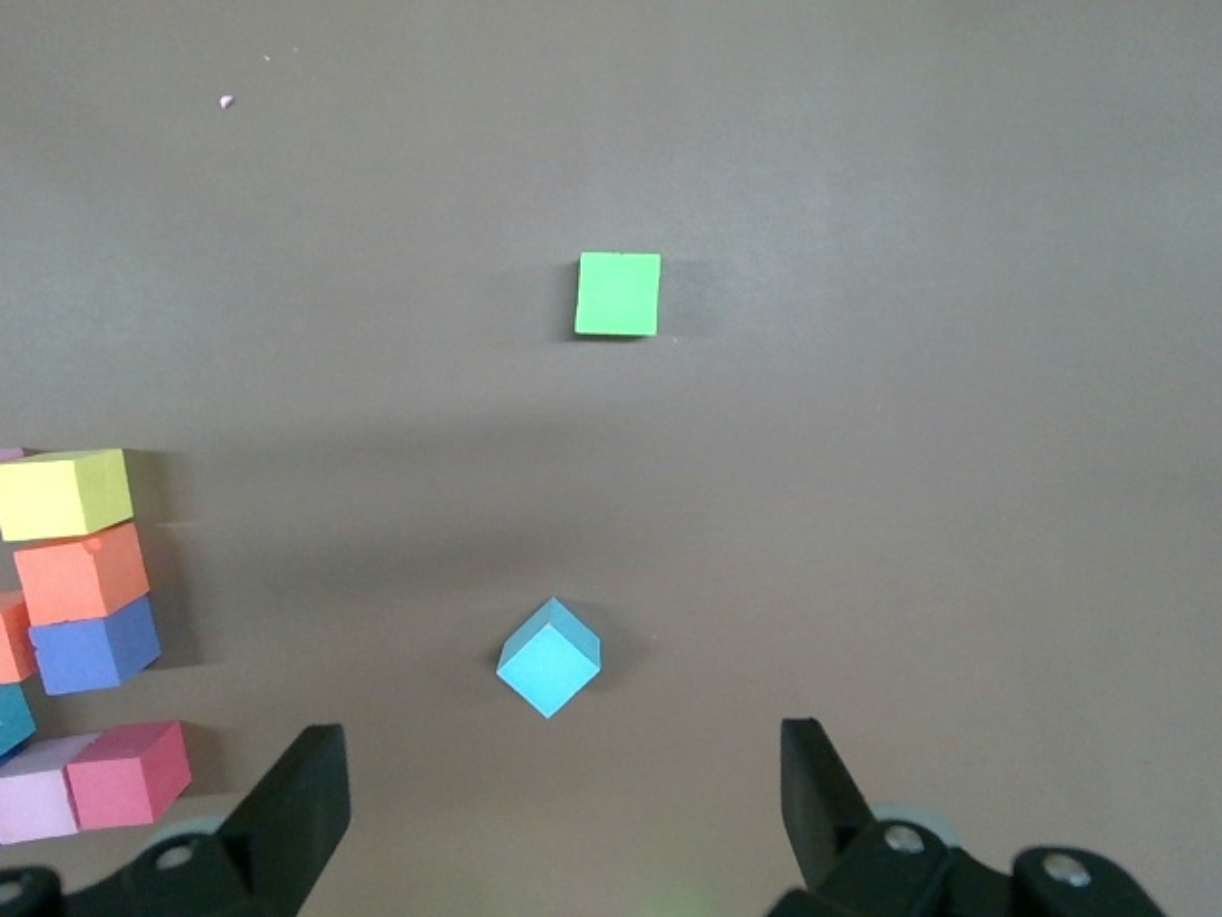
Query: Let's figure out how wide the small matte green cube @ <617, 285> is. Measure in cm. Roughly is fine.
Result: roughly 6 centimetres
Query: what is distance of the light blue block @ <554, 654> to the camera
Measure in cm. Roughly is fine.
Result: roughly 59 centimetres
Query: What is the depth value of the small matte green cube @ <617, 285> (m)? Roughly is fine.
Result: roughly 0.54 metres
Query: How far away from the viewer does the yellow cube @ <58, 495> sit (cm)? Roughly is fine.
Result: roughly 55 centimetres
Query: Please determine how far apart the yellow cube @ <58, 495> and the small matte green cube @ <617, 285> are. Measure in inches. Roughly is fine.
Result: roughly 18 inches
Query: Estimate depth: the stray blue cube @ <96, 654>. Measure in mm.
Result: roughly 578 millimetres
